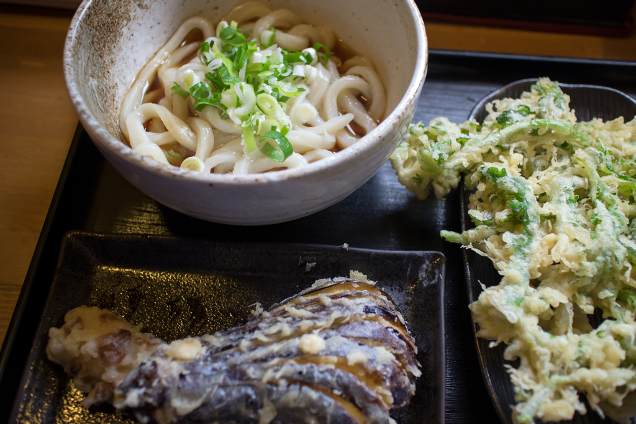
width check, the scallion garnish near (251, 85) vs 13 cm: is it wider No
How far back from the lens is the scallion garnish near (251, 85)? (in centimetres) 24.2 cm
